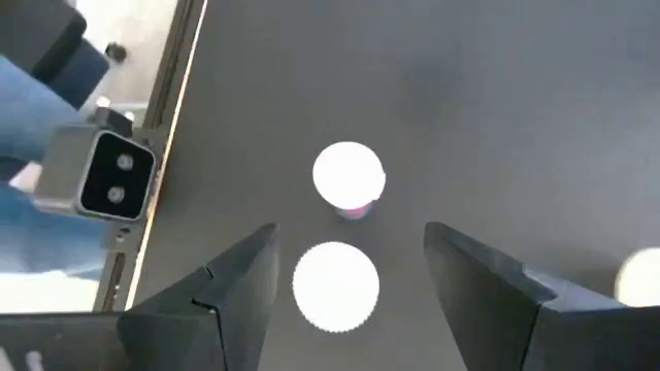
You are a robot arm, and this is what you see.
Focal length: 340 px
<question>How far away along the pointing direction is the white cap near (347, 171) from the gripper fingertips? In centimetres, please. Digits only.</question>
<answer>3.5</answer>
